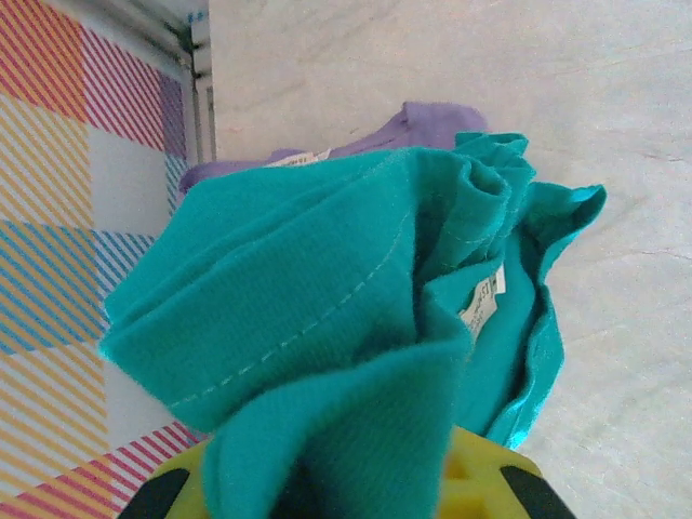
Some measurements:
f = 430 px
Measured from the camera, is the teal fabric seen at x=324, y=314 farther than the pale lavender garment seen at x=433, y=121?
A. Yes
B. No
B.

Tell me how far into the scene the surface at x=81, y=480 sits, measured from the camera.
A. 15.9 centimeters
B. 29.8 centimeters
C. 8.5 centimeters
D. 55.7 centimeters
B.

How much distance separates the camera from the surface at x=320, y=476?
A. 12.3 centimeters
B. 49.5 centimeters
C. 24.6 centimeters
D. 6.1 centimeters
D.

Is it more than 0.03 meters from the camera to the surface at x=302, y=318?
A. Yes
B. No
A.

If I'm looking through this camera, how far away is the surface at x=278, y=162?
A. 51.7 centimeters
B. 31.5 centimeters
B.

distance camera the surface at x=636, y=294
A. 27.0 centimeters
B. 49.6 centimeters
A.

